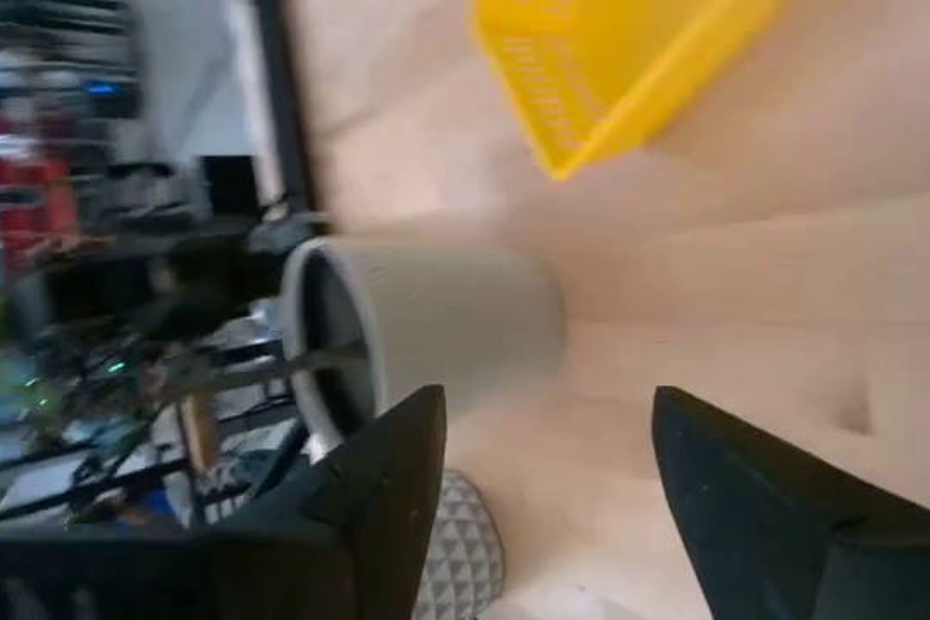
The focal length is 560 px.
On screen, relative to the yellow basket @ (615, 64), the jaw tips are lower.
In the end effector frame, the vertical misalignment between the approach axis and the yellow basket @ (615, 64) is 7.3 centimetres up.
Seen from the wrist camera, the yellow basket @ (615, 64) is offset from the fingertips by 4.8 centimetres to the right.
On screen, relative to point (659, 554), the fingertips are higher.
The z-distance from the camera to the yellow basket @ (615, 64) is 29.8 centimetres.
